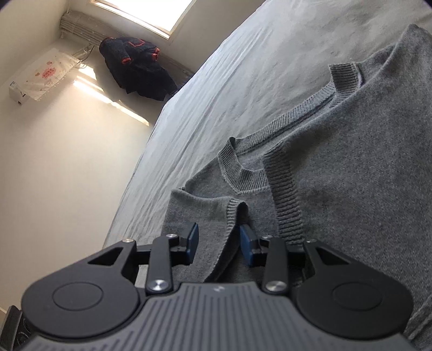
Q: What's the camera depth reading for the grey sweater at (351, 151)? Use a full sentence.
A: In this image, the depth of the grey sweater at (351, 151) is roughly 10.2 centimeters.
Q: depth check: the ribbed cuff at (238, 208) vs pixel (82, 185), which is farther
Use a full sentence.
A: Looking at the ribbed cuff at (238, 208) and pixel (82, 185), the one further back is pixel (82, 185).
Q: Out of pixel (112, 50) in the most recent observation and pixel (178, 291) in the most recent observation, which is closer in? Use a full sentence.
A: Measured from the camera, the closer of pixel (112, 50) in the most recent observation and pixel (178, 291) in the most recent observation is pixel (178, 291) in the most recent observation.
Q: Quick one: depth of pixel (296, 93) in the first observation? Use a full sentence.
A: The picture puts pixel (296, 93) in the first observation at a depth of 20.6 centimeters.
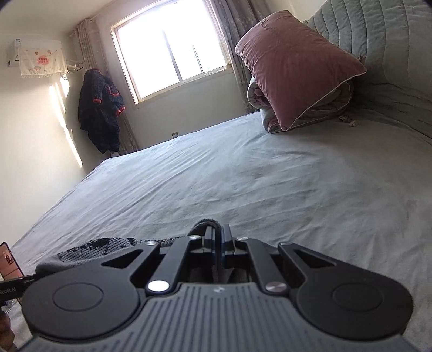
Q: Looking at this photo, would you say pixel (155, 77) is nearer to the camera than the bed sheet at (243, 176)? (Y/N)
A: N
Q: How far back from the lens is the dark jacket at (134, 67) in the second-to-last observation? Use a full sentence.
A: The camera sees the dark jacket at (134, 67) in the second-to-last observation at a depth of 186.7 centimeters.
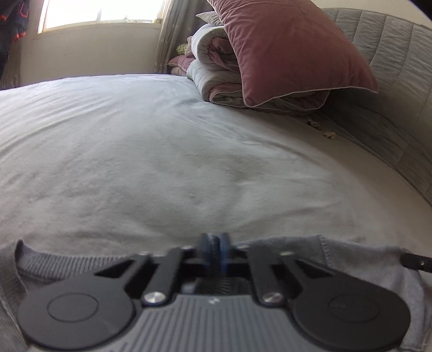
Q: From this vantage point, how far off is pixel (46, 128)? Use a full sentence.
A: The estimated depth of pixel (46, 128) from the camera is 26.1 centimeters.
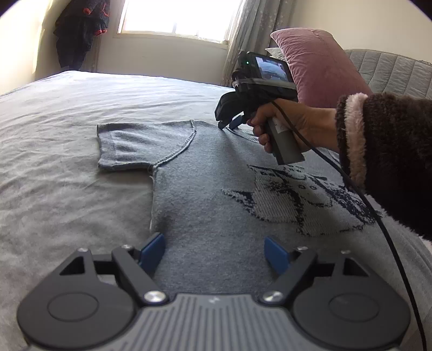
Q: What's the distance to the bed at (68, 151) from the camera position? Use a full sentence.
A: The scene depth at the bed at (68, 151) is 22.0 centimeters.
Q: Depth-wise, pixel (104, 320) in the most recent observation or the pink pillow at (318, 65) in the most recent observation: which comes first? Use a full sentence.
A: Of pixel (104, 320) in the most recent observation and the pink pillow at (318, 65) in the most recent observation, the camera is closer to pixel (104, 320) in the most recent observation.
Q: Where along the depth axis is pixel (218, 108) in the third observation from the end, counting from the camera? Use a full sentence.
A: Judging by eye, pixel (218, 108) in the third observation from the end is 241.1 centimeters from the camera.
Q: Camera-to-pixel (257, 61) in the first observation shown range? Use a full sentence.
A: Seen from the camera, pixel (257, 61) in the first observation shown lies at a depth of 37.0 centimeters.
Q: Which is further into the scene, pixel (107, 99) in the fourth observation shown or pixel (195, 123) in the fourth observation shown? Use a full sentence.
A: Out of pixel (107, 99) in the fourth observation shown and pixel (195, 123) in the fourth observation shown, the one further from the camera is pixel (107, 99) in the fourth observation shown.
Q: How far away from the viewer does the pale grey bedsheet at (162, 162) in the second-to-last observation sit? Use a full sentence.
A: Seen from the camera, the pale grey bedsheet at (162, 162) in the second-to-last observation lies at a depth of 24.1 centimeters.
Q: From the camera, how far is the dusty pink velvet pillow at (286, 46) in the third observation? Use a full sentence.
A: The dusty pink velvet pillow at (286, 46) in the third observation lies at roughly 36.9 centimeters from the camera.
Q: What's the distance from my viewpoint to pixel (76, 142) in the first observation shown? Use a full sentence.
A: Pixel (76, 142) in the first observation shown appears at a camera distance of 158.0 centimeters.
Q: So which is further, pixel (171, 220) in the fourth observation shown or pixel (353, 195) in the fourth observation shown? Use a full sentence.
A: From the camera's viewpoint, the farther of pixel (171, 220) in the fourth observation shown and pixel (353, 195) in the fourth observation shown is pixel (353, 195) in the fourth observation shown.
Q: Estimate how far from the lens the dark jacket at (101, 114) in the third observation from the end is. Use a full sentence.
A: The distance between the camera and the dark jacket at (101, 114) in the third observation from the end comes out to 209.2 centimeters.
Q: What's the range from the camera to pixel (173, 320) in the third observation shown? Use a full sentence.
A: The depth of pixel (173, 320) in the third observation shown is 5.0 centimeters.
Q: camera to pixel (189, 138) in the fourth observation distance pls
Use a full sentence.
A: Relative to the camera, pixel (189, 138) in the fourth observation sits at a depth of 32.0 centimeters.
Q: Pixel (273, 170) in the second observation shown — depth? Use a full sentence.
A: From the lens, pixel (273, 170) in the second observation shown is about 55.5 centimeters away.
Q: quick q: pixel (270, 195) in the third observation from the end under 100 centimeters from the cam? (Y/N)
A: Y
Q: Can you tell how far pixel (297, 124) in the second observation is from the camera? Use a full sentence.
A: From the lens, pixel (297, 124) in the second observation is about 82.1 centimeters away.
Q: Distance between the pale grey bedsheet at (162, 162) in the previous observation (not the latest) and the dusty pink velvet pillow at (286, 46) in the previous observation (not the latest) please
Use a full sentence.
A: The actual distance between the pale grey bedsheet at (162, 162) in the previous observation (not the latest) and the dusty pink velvet pillow at (286, 46) in the previous observation (not the latest) is close to 41.1 centimeters.
